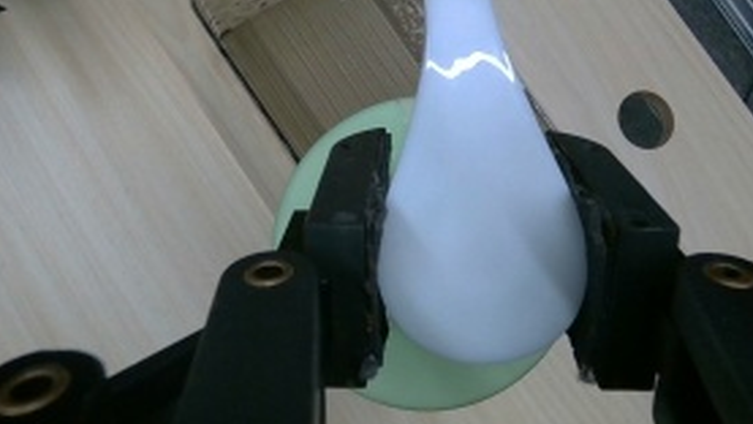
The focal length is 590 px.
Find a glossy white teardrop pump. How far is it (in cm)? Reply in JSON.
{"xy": [482, 245], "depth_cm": 8.7}
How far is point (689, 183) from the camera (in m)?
0.482
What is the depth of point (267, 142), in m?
0.446
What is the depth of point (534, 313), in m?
0.086
